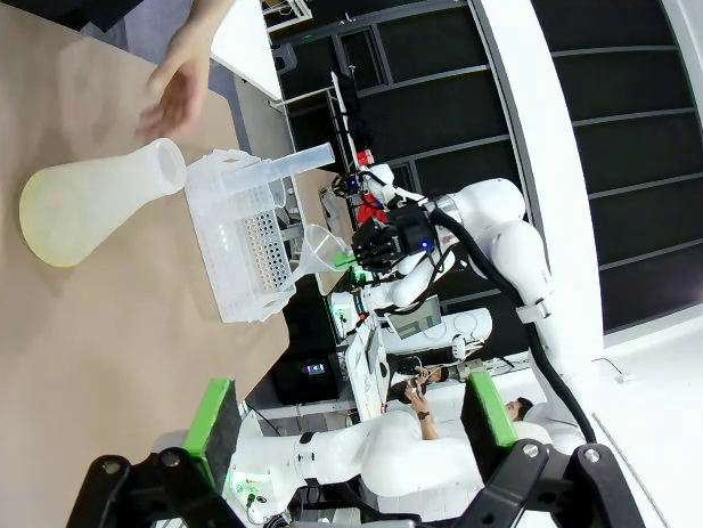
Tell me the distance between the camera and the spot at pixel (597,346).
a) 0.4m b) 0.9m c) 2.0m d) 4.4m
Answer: d
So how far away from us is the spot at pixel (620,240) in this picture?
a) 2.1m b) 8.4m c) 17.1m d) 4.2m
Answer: d
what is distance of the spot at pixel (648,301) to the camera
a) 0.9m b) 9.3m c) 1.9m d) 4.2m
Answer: d
